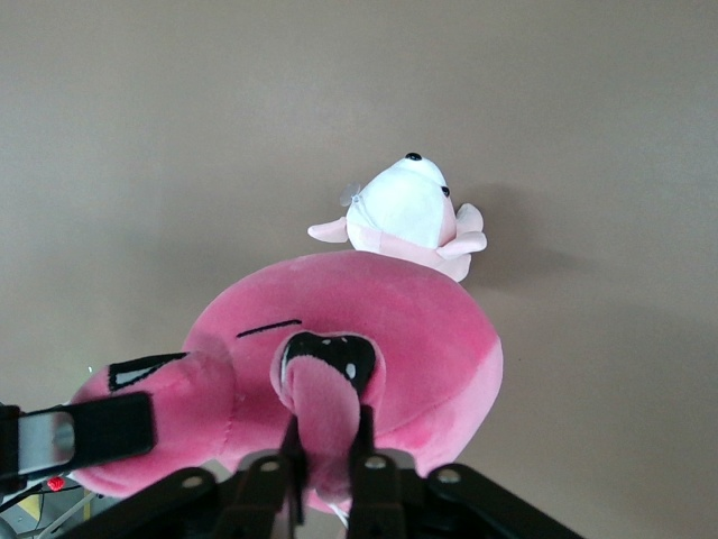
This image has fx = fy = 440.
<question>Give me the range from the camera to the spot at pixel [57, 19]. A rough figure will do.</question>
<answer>31 inches.</answer>
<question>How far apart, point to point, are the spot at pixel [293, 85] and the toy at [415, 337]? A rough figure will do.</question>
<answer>20 inches.</answer>
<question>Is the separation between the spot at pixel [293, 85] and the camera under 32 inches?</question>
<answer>Yep.</answer>
